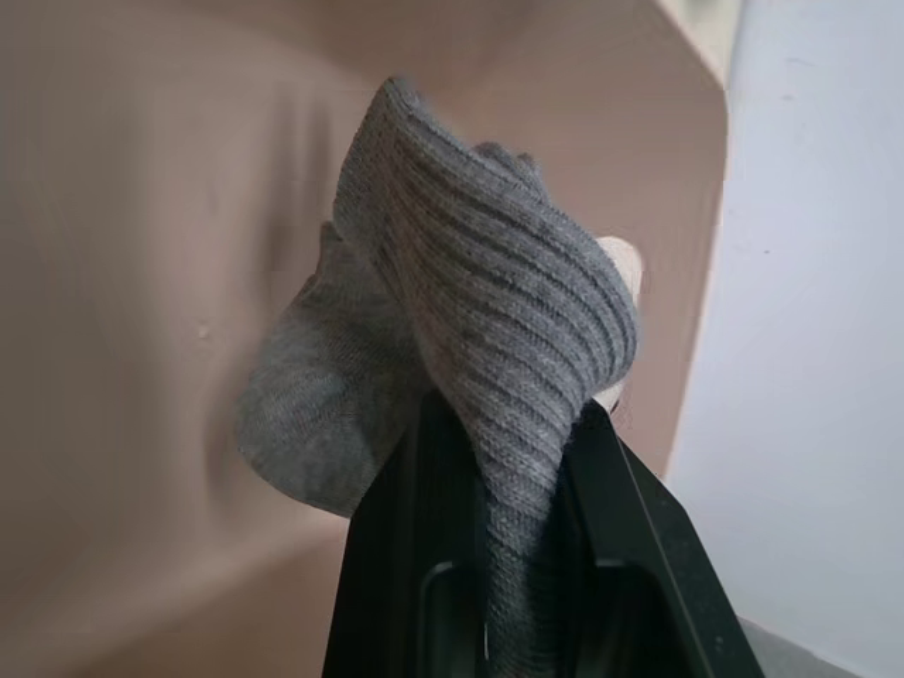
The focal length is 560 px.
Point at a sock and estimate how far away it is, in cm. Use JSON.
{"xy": [516, 304], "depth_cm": 6.5}
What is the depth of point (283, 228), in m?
0.166
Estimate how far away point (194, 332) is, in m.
0.151
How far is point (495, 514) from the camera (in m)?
0.062
